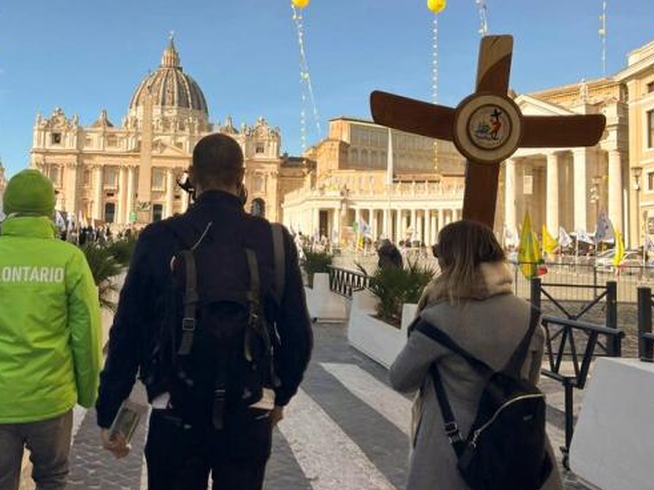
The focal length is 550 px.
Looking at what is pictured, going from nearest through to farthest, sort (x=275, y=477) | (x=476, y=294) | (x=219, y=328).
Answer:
(x=219, y=328)
(x=476, y=294)
(x=275, y=477)

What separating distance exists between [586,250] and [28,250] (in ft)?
147

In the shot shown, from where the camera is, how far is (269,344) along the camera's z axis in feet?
6.07

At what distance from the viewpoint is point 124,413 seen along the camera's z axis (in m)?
1.92

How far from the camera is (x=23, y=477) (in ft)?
10.8

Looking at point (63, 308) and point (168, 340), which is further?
point (63, 308)

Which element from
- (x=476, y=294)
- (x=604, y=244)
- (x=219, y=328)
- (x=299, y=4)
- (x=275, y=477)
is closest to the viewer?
(x=219, y=328)

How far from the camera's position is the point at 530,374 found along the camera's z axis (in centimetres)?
227

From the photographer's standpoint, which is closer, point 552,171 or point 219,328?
point 219,328

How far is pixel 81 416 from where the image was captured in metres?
4.79

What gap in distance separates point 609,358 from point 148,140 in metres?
38.0

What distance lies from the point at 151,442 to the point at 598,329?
3.56m

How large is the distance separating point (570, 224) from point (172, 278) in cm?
5295

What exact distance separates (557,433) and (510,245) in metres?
37.3

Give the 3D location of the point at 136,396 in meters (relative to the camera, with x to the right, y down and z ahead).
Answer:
(-0.76, 0.60, 2.12)

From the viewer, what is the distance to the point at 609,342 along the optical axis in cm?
433

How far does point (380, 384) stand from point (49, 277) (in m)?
4.98

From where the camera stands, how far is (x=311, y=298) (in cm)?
1236

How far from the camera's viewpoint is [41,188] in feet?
7.89

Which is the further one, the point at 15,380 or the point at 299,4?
the point at 299,4

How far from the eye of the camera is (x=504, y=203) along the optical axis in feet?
185

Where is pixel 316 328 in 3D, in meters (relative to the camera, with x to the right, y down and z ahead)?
(-0.23, 1.65, 10.90)

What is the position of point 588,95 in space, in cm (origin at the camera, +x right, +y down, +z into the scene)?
(2423, -1405, 5463)
